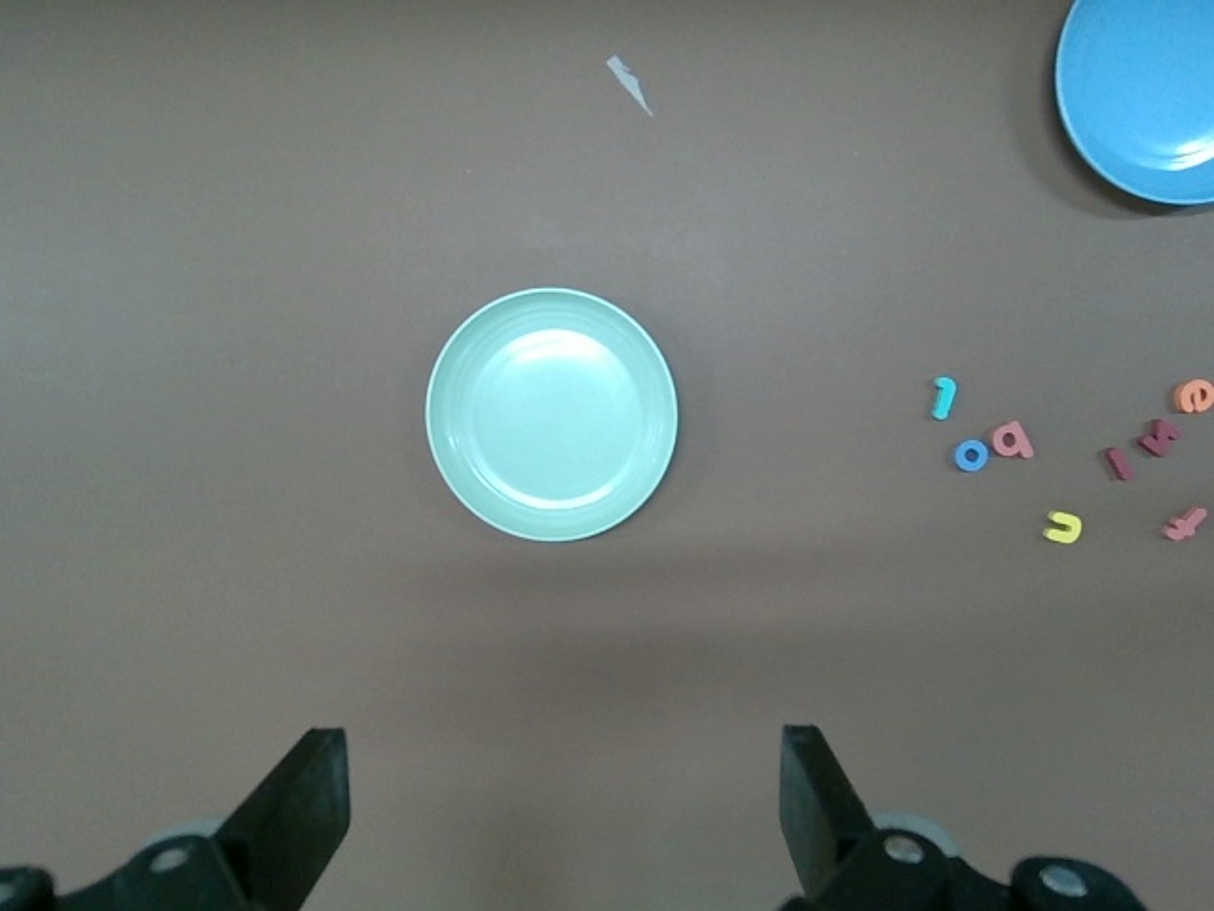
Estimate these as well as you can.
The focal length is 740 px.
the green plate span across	20 cm
